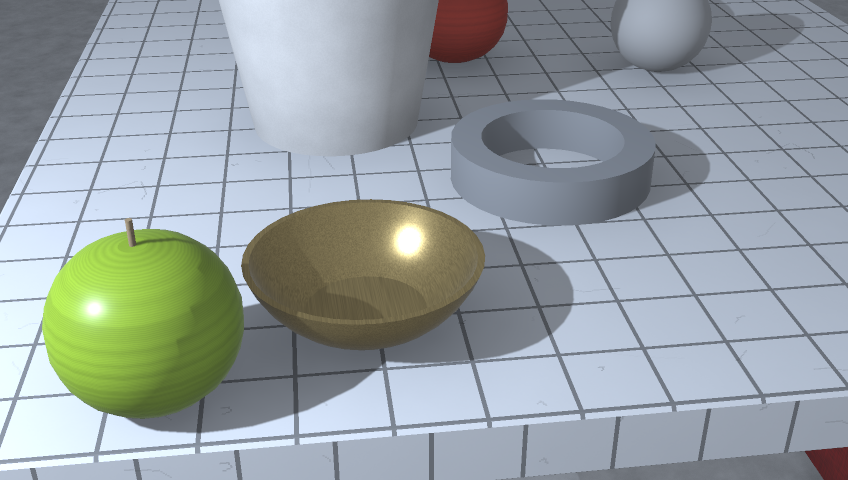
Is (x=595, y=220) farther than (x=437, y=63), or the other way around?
(x=437, y=63)

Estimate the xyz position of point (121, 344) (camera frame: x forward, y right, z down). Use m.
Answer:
(0.329, -0.100, 0.035)

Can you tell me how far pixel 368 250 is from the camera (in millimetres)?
450

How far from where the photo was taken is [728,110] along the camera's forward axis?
2.044 ft

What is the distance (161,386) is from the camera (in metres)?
0.338

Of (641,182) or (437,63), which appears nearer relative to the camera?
(641,182)

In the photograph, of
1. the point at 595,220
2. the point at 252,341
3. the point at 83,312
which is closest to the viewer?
the point at 83,312

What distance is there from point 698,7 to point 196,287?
430 millimetres

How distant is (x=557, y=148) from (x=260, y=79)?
0.173m

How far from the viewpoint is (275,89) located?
21.51 inches

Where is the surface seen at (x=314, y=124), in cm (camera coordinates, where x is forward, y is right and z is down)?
(55.3, -6.1, -6.4)

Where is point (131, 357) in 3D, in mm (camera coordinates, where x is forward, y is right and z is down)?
(331, -98, 39)

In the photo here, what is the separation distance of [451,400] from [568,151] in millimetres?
236

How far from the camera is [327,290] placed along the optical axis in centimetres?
43.6

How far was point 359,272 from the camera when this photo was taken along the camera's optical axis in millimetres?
446

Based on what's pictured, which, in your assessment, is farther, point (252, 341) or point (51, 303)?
point (252, 341)

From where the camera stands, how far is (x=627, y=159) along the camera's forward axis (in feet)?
1.656

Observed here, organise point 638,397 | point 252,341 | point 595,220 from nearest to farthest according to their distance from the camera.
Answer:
point 638,397 < point 252,341 < point 595,220

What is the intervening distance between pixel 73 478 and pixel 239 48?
0.276 meters

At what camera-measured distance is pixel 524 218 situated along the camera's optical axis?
0.496m

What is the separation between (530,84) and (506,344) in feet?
0.976

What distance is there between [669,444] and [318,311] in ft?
0.501

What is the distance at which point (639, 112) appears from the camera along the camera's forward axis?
621 millimetres
